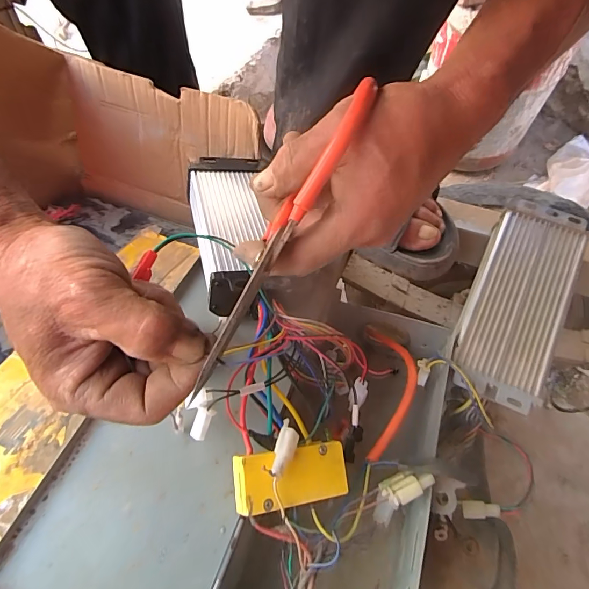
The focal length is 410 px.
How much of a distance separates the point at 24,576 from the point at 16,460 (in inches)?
2.85

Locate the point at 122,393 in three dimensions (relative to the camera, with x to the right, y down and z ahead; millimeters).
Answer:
(-82, 47, 195)

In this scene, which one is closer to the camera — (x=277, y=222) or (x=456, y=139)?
(x=456, y=139)

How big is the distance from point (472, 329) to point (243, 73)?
91.8 cm

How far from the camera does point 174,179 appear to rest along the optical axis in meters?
0.484

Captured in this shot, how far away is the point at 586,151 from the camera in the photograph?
40.21 inches

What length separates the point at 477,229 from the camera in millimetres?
463

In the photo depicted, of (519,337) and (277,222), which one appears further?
(519,337)

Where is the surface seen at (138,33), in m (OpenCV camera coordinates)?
(-0.202, -0.337, 0.527)

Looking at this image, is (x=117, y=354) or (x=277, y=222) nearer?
(x=117, y=354)

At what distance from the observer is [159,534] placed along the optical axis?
265 millimetres

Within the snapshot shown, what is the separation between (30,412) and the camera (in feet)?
0.995

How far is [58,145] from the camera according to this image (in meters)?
0.519

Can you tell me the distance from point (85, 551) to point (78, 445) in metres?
0.066

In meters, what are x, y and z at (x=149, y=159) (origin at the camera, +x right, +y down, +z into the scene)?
(-0.169, -0.158, 0.475)

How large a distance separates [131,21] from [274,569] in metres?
0.628

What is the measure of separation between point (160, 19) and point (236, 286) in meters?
0.433

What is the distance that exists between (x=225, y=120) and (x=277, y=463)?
0.329 metres

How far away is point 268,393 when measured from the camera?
0.951 ft

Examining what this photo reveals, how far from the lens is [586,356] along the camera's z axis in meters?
0.559

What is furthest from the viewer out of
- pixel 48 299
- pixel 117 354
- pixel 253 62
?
pixel 253 62

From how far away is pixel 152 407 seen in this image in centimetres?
19.8

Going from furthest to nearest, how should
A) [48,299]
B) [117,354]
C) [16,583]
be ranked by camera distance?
[16,583]
[117,354]
[48,299]
